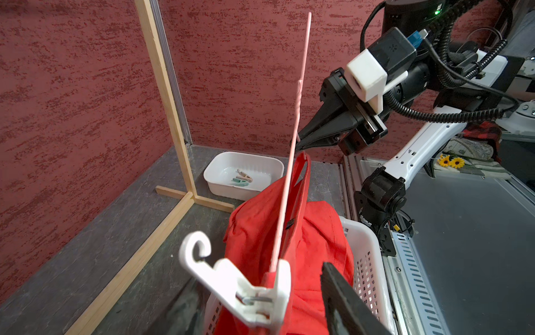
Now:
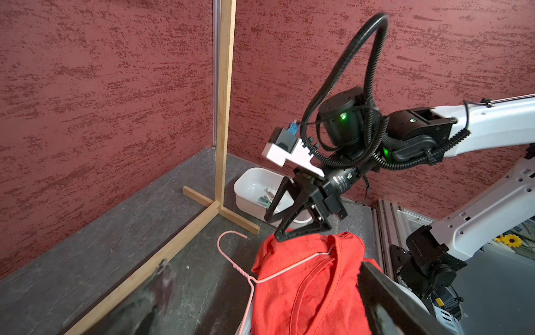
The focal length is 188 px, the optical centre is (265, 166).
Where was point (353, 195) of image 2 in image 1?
[321, 156]
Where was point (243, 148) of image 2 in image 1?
[212, 137]
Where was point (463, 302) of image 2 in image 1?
[414, 222]
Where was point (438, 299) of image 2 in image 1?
[395, 225]
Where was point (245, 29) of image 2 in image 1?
[181, 15]
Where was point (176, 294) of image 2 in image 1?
[164, 280]
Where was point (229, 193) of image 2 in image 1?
[202, 182]
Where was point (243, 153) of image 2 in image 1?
[213, 142]
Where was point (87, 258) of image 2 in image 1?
[73, 272]
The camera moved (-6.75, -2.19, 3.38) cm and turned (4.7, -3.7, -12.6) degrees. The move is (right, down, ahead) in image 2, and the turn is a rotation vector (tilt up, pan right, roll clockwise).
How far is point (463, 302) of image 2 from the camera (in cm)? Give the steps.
In image 1: (414, 222)
Lens distortion: small, but non-square pixels can throw off triangulation
Depth: about 45.0 cm
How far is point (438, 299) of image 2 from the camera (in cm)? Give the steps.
In image 1: (395, 225)
Lens distortion: small, but non-square pixels can throw off triangulation
Depth: about 44.6 cm
